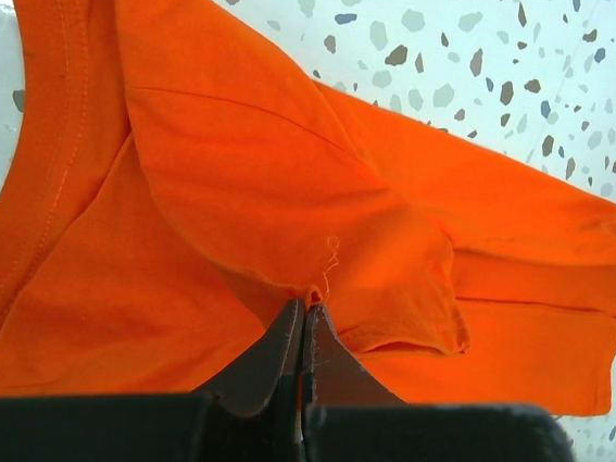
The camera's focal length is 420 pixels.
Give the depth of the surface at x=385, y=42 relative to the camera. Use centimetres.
29.2 centimetres.

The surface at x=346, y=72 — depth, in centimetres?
28.5 centimetres.

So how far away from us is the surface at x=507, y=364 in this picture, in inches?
16.0 inches.

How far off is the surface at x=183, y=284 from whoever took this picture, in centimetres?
26.5 centimetres.

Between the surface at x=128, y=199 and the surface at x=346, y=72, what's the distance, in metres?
0.160 metres.

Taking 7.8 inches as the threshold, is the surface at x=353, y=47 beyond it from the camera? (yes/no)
Yes.

